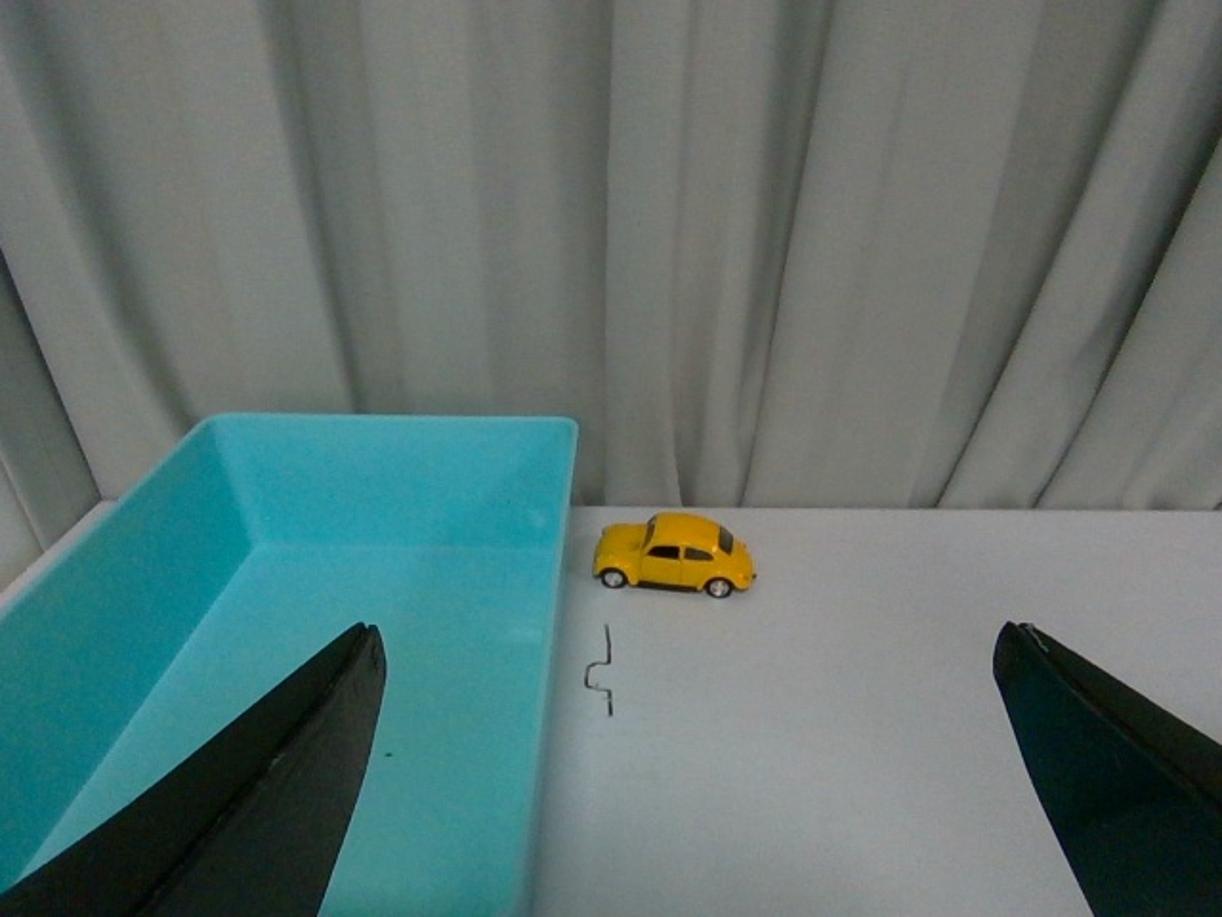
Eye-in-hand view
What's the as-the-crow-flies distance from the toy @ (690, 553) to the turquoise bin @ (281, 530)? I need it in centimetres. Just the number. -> 28.7
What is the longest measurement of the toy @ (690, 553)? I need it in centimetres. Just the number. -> 10.2
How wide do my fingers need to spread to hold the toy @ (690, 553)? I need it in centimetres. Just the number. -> 4.7
